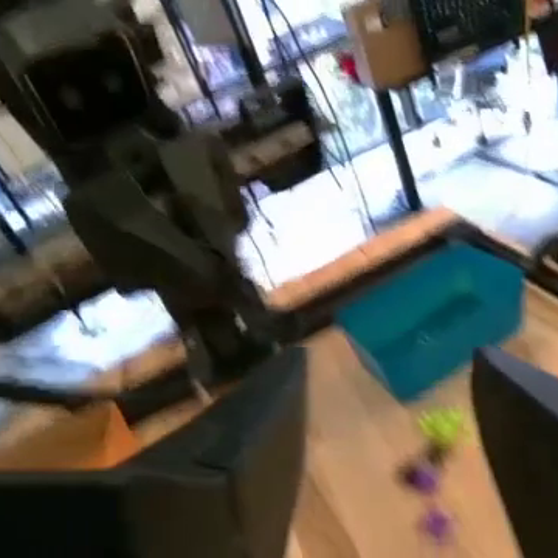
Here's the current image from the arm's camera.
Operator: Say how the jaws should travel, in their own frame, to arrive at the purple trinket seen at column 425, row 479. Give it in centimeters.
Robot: Go 5.5 centimeters to the right, 26.0 centimeters down and 25.0 centimeters forward.
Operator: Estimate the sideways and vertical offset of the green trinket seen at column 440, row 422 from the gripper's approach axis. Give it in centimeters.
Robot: The sideways and vertical offset from the gripper's axis to the green trinket seen at column 440, row 422 is 7.5 centimeters to the right and 23.9 centimeters down.
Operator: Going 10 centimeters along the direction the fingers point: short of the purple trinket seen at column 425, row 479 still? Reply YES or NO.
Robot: YES
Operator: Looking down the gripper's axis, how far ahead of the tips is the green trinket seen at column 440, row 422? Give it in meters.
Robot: Around 0.303 meters to go.
